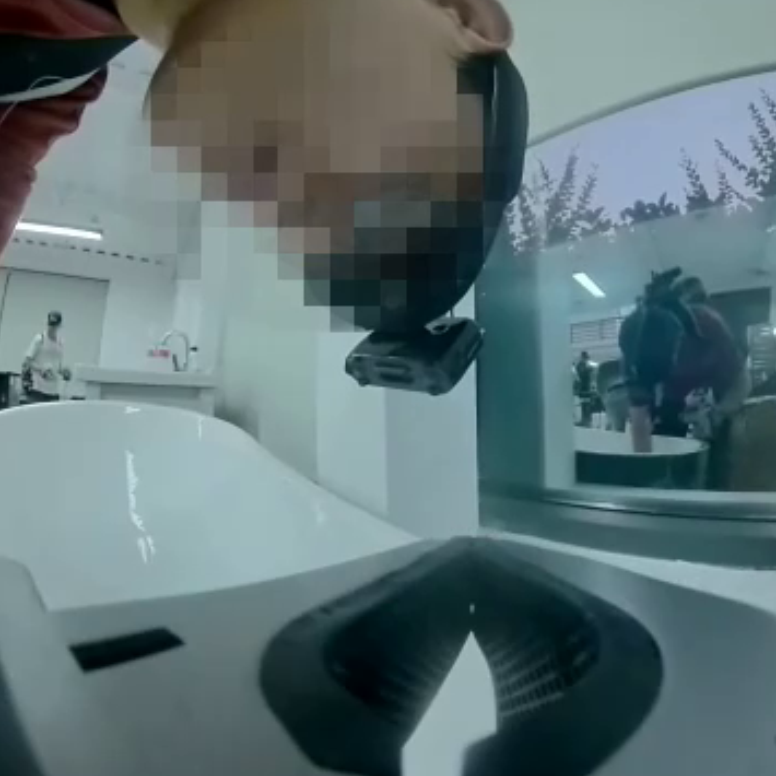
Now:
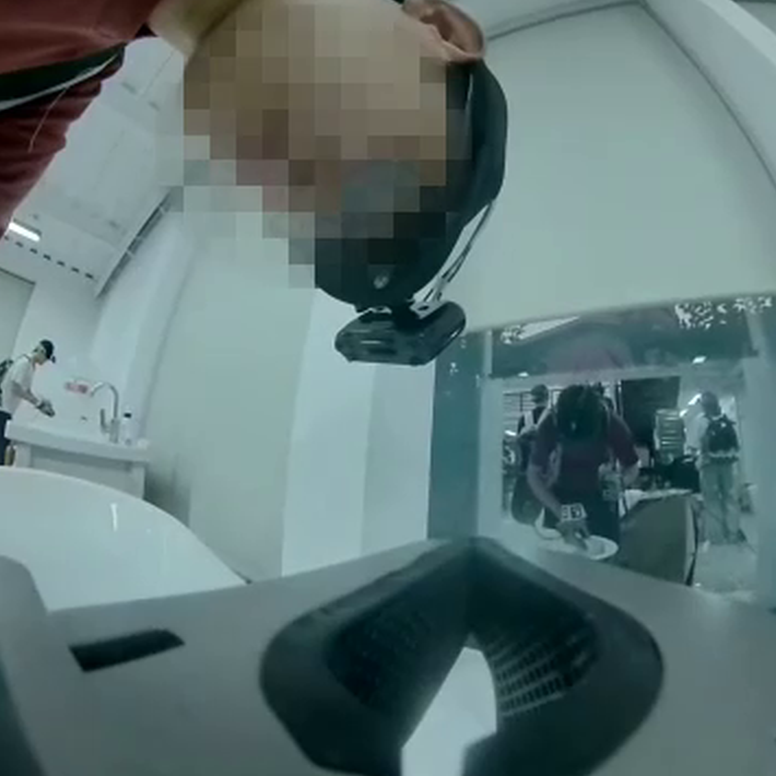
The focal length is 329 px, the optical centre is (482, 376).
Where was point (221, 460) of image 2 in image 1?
[282, 371]
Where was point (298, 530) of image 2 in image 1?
[328, 391]
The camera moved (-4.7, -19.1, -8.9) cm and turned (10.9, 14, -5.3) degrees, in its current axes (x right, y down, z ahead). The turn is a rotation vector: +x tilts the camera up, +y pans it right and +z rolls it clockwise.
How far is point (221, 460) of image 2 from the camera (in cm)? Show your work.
Match in image 1: (282, 371)
Lens distortion: too large to triangulate
Depth ≈ 90.9 cm
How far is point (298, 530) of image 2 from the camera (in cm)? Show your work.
Match in image 1: (328, 391)
Lens distortion: too large to triangulate
Depth ≈ 51.7 cm
